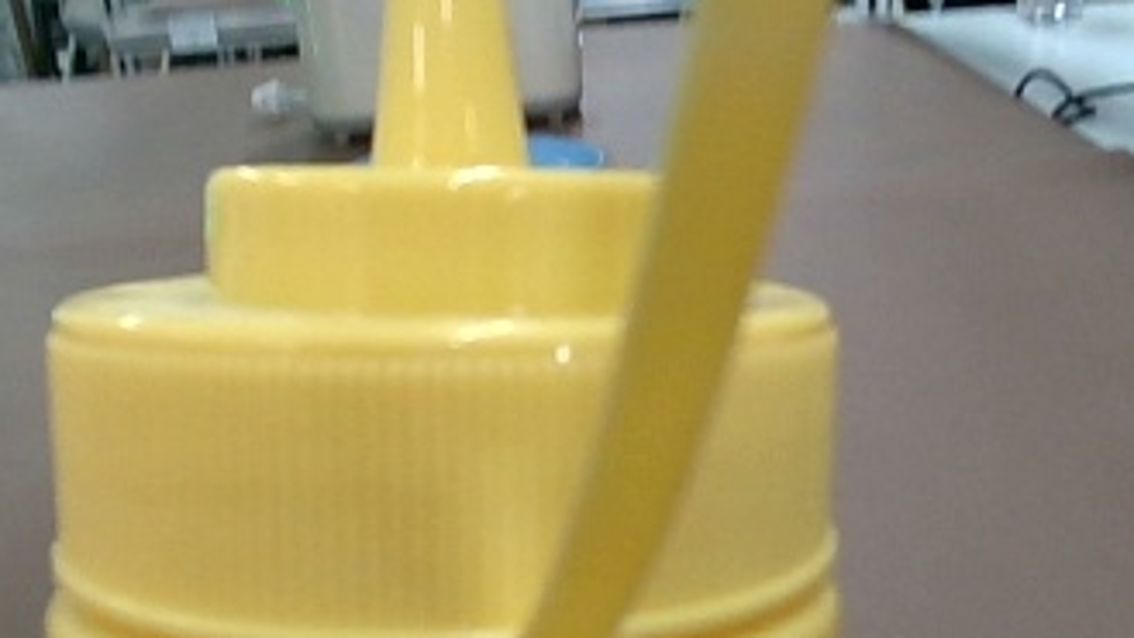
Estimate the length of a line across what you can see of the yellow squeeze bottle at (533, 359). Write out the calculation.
Physical size: about 5.2 cm
Endpoints: (54, 322), (830, 382)
Size in pixels = sqrt((830 - 54)^2 + (382 - 322)^2) = 778 px
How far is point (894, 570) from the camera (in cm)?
47.1
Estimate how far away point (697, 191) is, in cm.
6.8
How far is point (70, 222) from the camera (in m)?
1.007
